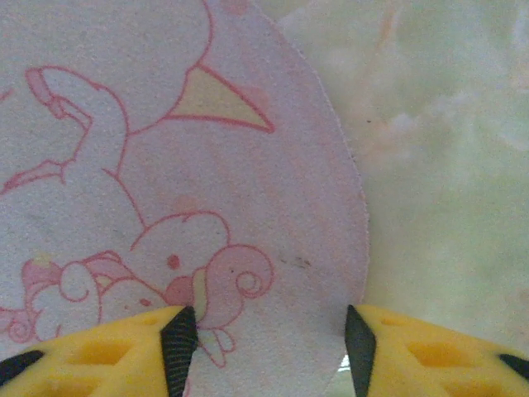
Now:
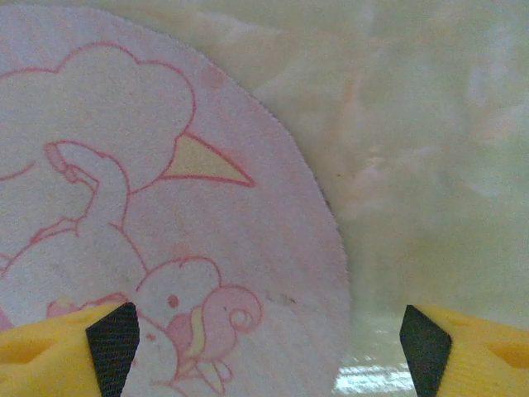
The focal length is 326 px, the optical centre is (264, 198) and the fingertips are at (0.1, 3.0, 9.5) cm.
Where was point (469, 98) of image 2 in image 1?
[513, 42]
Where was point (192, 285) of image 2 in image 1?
[196, 243]
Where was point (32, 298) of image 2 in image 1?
[5, 255]
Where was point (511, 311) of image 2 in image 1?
out of view
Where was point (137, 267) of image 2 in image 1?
[133, 221]
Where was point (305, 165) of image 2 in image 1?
[331, 110]
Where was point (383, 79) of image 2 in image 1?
[425, 14]
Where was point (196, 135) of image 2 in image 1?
[211, 68]
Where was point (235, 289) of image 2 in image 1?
[244, 248]
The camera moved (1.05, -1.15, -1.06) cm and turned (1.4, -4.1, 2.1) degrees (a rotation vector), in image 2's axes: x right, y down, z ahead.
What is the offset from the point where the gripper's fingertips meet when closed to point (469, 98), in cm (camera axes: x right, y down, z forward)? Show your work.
Match in image 1: (513, 42)
Lens distortion: small
Corrected for the turn = (513, 42) rotated by (-1.4, 4.1, -2.1) degrees = (543, 33)
Parallax in x = 543 - 469 = 74 px
Pixels from centre = 543 - 264 = 279 px
Depth = (focal length * move right - pixels from centre * move ahead) / parallax = (326 * 1.05 - 279 * (-1.06)) / 74 = (342.3 - (-295.74)) / 74 = 638.04 / 74 = 8.6 cm
Right of the camera = (x - centre x) * depth / focal length = (469 - 264) * 8.6 / 326 = 5.4 cm
Down from the camera = (y - centre y) * depth / focal length = (98 - 198) * 8.6 / 326 = -2.6 cm
From the fingertips = (right, down, depth) - fingertips = (5.4, -2.6, 8.6) - (0.1, 3.0, 9.5) = (5.3, -5.6, -0.9) cm
Would the fingertips close on that exact spot? no
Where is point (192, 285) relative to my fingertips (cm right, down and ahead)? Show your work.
Match in image 1: (196, 243)
Lens distortion: small
Corrected for the turn = (196, 243) rotated by (-1.4, 4.1, -2.1) degrees = (222, 253)
Parallax in y = 253 - 285 = -32 px
Pixels from centre = 253 - 198 = 55 px
Depth = (focal length * move down - pixels from centre * move ahead) / parallax = (326 * (-1.15) - 55 * (-1.06)) / (-32) = (-374.9 - (-58.3)) / (-32) = -316.6 / (-32) = 9.9 cm
Right of the camera = (x - centre x) * depth / focal length = (192 - 264) * 9.9 / 326 = -2.2 cm
Down from the camera = (y - centre y) * depth / focal length = (285 - 198) * 9.9 / 326 = 2.6 cm
From the fingertips = (right, down, depth) - fingertips = (-2.2, 2.6, 9.9) - (0.1, 3.0, 9.5) = (-2.3, -0.4, 0.4) cm
Would the fingertips close on that exact spot? maybe
